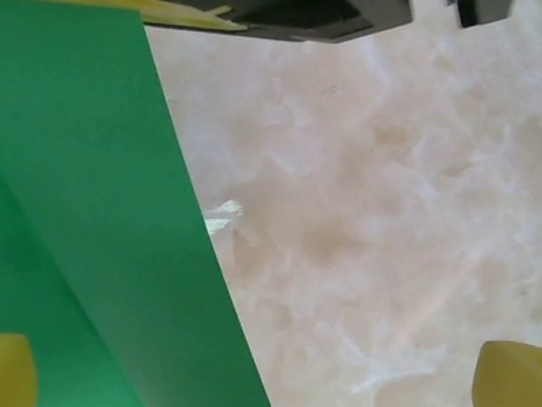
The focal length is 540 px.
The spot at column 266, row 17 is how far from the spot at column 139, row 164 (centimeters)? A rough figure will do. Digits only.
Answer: 3
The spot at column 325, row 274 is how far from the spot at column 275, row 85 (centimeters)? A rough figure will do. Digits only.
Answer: 9
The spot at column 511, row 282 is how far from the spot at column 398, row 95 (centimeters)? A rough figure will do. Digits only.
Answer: 12
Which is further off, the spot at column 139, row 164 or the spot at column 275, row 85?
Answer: spot at column 275, row 85
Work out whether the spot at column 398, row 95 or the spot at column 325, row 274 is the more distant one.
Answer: spot at column 398, row 95
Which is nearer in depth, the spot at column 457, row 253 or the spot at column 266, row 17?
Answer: spot at column 266, row 17
